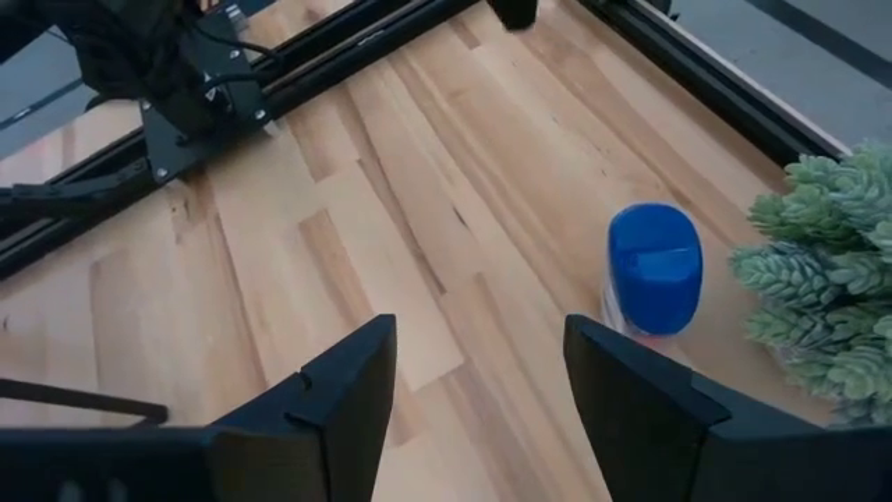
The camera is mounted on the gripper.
In order to align with the blue bottle, should the arm translate left or right?
A: right B: left
A: right
What's the remaining forward stroke to the blue bottle?
A: 9.4 cm B: 15.3 cm
A: 9.4 cm
Is the gripper more to the left than the plant is?
A: Yes B: No
A: Yes
